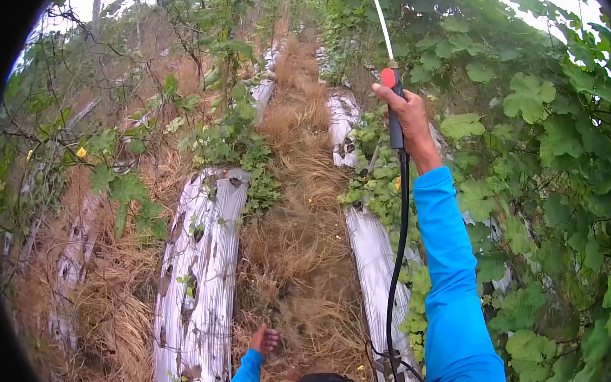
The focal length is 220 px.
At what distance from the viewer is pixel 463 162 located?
0.829 meters

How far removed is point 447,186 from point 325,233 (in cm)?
148.6

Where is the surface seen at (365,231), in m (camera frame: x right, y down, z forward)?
(0.484, 0.328, 1.723)

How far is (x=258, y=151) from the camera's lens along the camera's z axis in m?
2.197

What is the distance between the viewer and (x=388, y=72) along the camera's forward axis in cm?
29.3

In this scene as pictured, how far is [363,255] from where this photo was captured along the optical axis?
63.28 inches

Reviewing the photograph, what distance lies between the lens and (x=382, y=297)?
1.347 meters

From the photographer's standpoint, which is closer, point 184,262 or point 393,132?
point 393,132

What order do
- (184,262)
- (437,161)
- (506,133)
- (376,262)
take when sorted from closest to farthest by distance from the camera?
1. (437,161)
2. (506,133)
3. (184,262)
4. (376,262)

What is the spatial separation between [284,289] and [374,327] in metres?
0.681

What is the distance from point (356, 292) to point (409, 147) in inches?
55.64

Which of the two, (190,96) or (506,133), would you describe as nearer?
(506,133)

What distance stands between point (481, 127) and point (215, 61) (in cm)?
176.5

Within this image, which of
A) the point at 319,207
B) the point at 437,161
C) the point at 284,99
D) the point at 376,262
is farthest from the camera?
the point at 284,99

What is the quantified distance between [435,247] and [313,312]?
127.6 cm

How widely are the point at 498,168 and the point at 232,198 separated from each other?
178.1cm

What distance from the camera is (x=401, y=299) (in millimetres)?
1306

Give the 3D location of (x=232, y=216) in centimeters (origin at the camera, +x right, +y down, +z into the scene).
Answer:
(-55.7, 18.8, 161.1)

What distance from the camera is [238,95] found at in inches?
61.97

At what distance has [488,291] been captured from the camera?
1.480 meters

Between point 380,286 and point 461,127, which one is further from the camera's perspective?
point 380,286

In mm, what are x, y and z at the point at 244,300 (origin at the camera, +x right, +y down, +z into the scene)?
(-423, 720, 1300)

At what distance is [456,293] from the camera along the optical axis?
0.250 m
